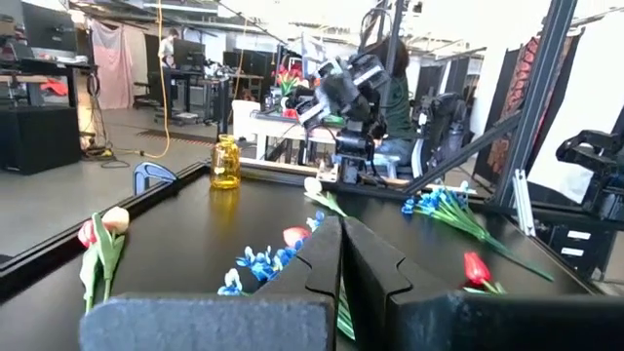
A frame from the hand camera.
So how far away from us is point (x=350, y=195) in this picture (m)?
Approx. 0.73 m.
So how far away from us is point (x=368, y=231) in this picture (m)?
Approx. 0.09 m.
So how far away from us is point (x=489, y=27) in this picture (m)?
Approx. 3.96 m.
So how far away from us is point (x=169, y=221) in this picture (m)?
Approx. 0.52 m.
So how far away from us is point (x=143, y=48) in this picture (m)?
Approx. 5.63 m.
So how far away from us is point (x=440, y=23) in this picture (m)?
Approx. 4.10 m.
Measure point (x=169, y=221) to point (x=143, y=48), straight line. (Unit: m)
Approx. 6.32 m.
